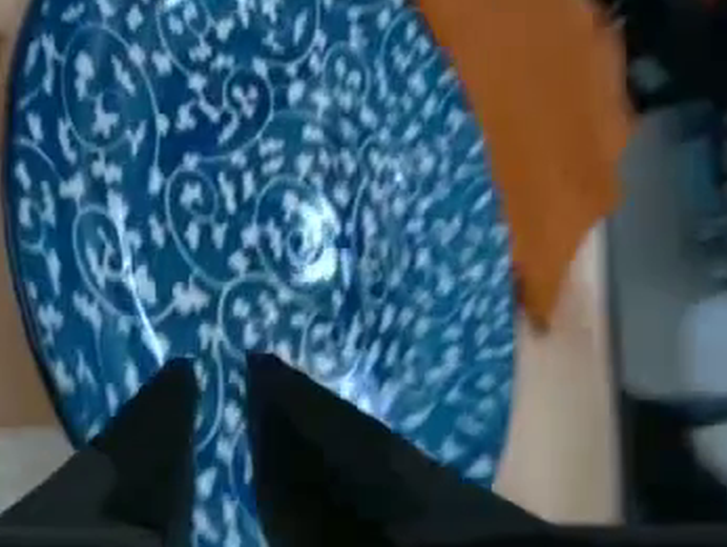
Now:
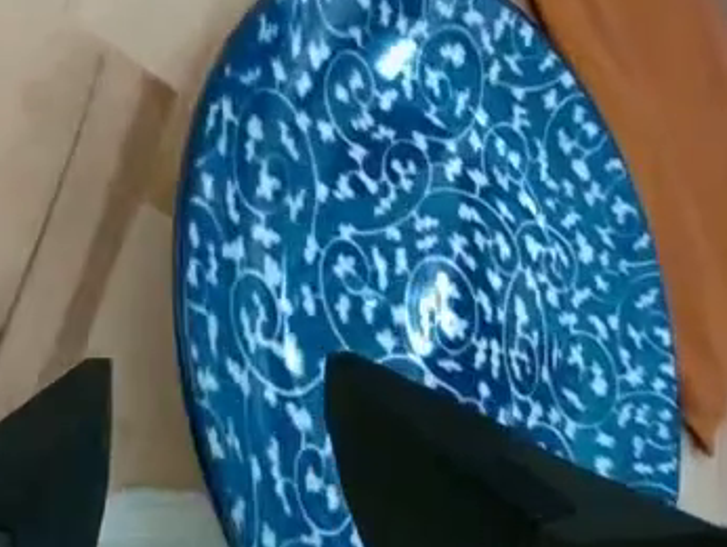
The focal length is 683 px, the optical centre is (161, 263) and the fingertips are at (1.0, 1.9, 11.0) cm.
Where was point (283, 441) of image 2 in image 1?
[141, 368]
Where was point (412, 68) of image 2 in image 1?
out of view
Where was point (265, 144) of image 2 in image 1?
[97, 80]
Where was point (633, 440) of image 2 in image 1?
[478, 329]
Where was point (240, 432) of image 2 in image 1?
[92, 362]
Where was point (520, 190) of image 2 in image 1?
[361, 107]
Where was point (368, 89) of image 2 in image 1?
[203, 19]
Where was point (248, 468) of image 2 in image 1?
[104, 395]
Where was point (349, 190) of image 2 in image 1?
[190, 120]
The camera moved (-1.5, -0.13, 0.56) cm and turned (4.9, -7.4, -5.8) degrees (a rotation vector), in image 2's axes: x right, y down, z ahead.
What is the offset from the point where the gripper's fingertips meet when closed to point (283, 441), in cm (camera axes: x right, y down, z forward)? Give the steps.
Match in image 1: (141, 368)
Lens distortion: small
Corrected for the turn = (141, 368) rotated by (-4.9, 7.4, 5.8) degrees = (216, 431)
Disparity in x = 216 − 283 = -67 px
Pixels from centre = 216 − 161 = 55 px
Depth = (focal length × move right − pixels from centre × move ahead) / disparity = (683 × (-1.5) − 55 × 0.56) / (-67) = (-1024.5 − 30.8) / (-67) = -1055.3 / (-67) = 15.8 cm
Right of the camera = (x − centre x) × depth / focal length = (283 − 161) × 15.8 / 683 = 2.8 cm
Down from the camera = (y − centre y) × depth / focal length = (441 − 263) × 15.8 / 683 = 4.1 cm
From the fingertips = (right, down, depth) − fingertips = (2.8, 4.1, 15.8) − (1.0, 1.9, 11.0) = (1.8, 2.2, 4.8) cm
If I closed now, would that point be between the fingertips? no
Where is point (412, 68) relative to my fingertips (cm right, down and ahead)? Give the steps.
Match in image 1: out of view, so can't triangulate
Depth ≈ 19.7 cm
Right of the camera = (x − centre x) × depth / focal length = (412 − 161) × 19.7 / 683 = 7.2 cm
Down from the camera = (y − centre y) × depth / focal length = (68 − 263) × 19.7 / 683 = -5.6 cm
From the fingertips = (right, down, depth) − fingertips = (7.2, -5.6, 19.7) − (1.0, 1.9, 11.0) = (6.2, -7.5, 8.7) cm
If I closed now, would that point be between the fingertips? no
